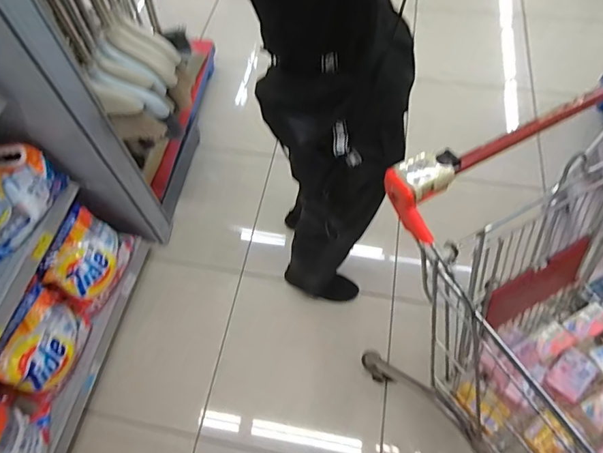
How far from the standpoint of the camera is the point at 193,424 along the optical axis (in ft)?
4.95

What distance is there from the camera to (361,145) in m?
0.75

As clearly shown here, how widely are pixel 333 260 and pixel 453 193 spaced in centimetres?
67.0

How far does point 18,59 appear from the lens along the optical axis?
1.00m

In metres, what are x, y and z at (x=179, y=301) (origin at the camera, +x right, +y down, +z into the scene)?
(-0.494, 0.304, 1.655)

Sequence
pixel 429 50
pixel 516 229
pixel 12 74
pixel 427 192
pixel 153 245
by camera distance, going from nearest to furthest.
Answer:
pixel 427 192 < pixel 516 229 < pixel 12 74 < pixel 153 245 < pixel 429 50

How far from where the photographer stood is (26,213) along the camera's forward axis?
1163mm

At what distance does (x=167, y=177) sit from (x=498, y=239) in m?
1.43

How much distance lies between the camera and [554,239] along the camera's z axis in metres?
0.79

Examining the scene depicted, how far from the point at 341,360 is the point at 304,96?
109.8 cm

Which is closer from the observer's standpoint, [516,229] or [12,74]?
[516,229]

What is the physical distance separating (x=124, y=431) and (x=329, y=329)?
2.714 feet

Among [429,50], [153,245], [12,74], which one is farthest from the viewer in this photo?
[429,50]

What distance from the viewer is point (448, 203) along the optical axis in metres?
1.65

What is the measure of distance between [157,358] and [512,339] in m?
1.23

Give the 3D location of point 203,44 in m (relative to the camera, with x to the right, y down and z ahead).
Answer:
(-0.500, -0.927, 2.086)

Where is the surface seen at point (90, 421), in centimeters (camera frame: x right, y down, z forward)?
(-75.8, 69.7, 145.9)

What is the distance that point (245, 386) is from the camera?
1.47m

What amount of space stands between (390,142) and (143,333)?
128.8 centimetres

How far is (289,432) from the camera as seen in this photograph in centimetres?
140.8

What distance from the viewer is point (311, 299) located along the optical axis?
1.56 metres

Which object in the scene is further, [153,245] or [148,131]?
[153,245]
